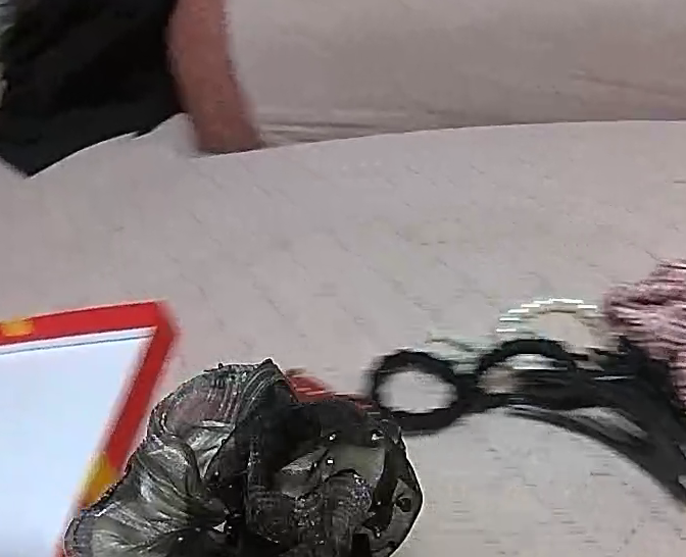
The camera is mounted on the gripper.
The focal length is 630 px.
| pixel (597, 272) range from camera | 36.1 cm. |
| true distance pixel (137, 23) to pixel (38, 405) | 46.3 cm. |
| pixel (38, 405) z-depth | 37.7 cm. |
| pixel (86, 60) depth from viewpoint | 67.2 cm. |
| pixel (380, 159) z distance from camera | 53.4 cm. |
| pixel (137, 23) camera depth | 64.5 cm. |
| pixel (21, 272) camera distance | 54.2 cm. |
